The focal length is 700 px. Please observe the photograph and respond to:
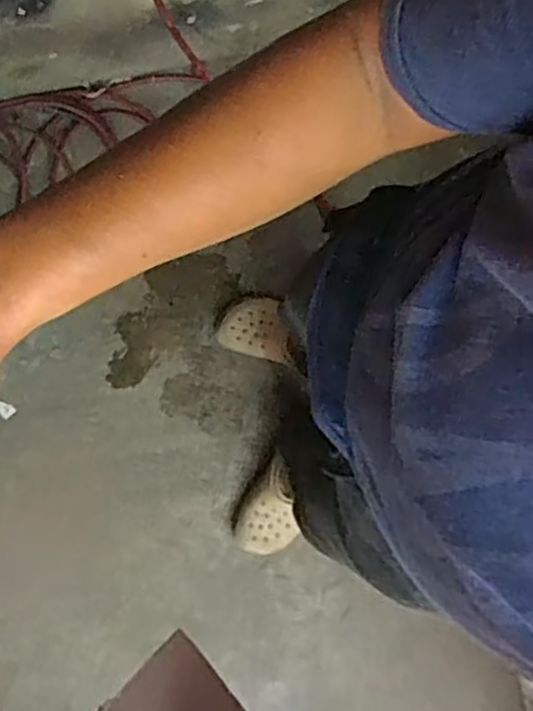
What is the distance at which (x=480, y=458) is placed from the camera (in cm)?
36.7

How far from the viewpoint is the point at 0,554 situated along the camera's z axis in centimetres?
149.8

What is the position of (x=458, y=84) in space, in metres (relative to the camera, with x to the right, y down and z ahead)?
(0.086, -0.124, 0.312)

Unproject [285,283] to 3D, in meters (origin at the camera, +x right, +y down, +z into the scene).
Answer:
(0.034, -0.163, 1.484)

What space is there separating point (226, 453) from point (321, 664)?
44.6cm

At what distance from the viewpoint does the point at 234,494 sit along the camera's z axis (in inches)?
59.96

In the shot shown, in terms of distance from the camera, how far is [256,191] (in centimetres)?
36.4

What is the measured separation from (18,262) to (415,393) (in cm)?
21.6

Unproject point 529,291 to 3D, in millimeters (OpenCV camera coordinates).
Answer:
(111, -32, 318)

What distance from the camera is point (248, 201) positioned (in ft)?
1.204

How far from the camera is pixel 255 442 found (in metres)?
1.516

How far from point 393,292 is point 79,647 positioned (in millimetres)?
1343

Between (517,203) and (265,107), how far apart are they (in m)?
0.127

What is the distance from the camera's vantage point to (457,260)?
1.250ft

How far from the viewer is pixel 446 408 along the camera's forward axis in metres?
0.378

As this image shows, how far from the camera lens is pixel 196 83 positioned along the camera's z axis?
1.461m
